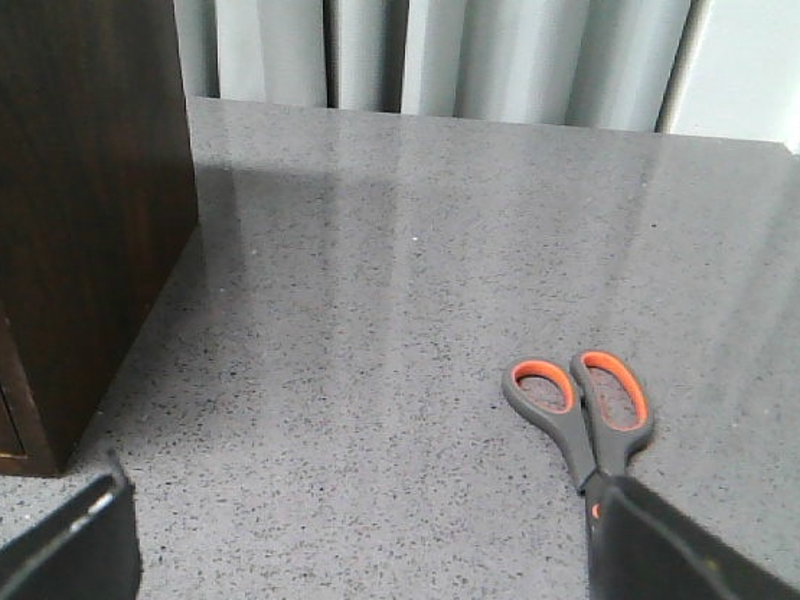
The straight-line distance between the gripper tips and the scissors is 27cm.
